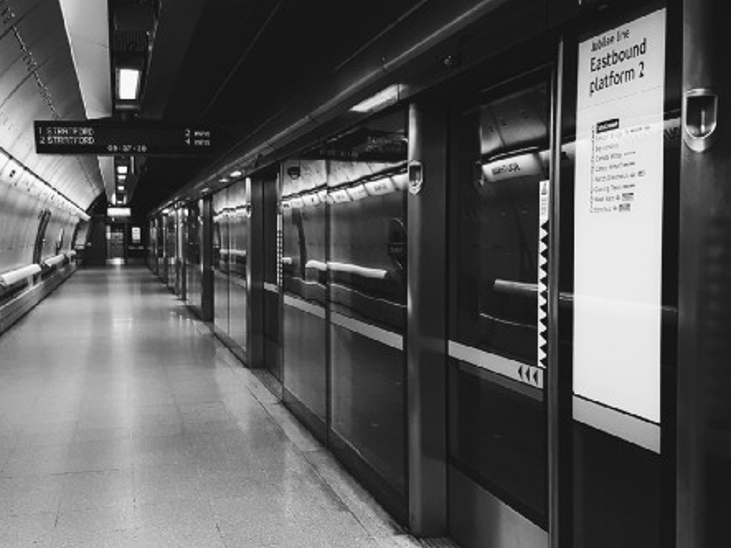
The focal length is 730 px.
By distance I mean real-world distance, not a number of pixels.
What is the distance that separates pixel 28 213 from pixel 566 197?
1221 cm

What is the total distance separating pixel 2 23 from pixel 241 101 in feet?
10.0

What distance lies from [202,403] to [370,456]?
2.29 m

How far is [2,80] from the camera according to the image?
21.2 ft

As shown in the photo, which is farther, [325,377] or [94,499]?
[325,377]

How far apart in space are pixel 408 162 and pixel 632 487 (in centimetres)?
176

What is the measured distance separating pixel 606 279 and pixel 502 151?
4.02 feet

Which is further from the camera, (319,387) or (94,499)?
(319,387)

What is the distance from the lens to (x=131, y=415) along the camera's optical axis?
5446 mm

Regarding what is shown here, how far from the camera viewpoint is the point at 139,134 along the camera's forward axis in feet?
28.5

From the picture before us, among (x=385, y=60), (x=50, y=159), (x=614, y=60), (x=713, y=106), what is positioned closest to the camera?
(x=713, y=106)

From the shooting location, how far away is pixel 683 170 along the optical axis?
1.74m

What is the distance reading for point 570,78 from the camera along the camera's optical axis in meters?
2.19

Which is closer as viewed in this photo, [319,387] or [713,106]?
[713,106]

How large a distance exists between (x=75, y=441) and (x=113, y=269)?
26961 millimetres

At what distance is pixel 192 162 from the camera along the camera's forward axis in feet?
49.7

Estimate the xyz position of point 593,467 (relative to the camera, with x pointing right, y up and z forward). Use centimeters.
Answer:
(63, -55, 215)

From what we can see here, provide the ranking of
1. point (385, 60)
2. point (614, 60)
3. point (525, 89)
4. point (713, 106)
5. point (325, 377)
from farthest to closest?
point (325, 377)
point (385, 60)
point (525, 89)
point (614, 60)
point (713, 106)

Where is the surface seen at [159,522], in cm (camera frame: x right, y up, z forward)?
(-98, -117, 337)

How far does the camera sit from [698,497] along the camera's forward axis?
172cm

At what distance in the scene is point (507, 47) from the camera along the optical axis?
246cm

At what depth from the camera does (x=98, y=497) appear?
3.68 metres

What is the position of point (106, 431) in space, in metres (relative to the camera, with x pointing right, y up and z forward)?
(-1.81, -1.10, 4.96)
